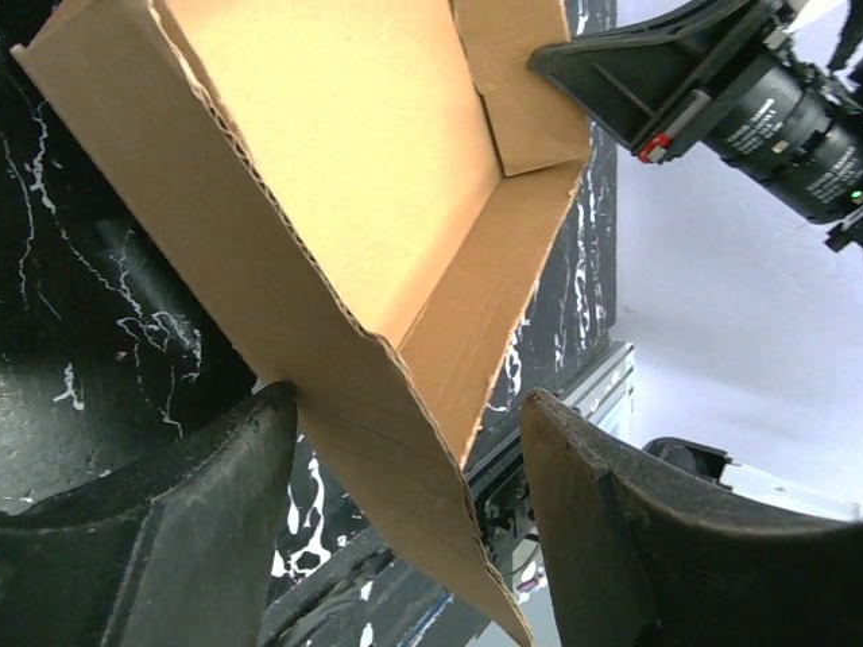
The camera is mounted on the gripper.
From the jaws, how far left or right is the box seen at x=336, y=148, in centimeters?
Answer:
I'd say 3.4 cm left.
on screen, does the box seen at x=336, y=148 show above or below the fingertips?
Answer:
In the photo, the box seen at x=336, y=148 is above the fingertips.
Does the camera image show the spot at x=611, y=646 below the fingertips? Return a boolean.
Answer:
True.
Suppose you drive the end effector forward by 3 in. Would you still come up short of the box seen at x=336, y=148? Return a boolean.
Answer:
true
